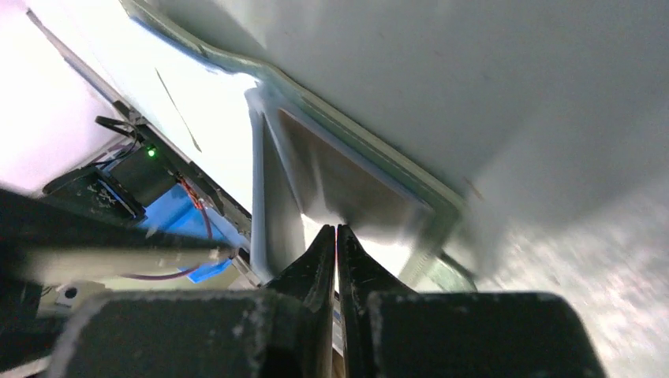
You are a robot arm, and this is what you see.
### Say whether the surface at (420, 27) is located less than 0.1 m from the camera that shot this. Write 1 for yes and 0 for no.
1

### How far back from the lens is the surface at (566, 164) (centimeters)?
6.1 cm.

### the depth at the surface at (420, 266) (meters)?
0.122 m.

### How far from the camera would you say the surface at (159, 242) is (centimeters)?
11.2 cm.

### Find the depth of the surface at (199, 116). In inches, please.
8.4 in.

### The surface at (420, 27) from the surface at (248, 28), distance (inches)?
2.5 in.

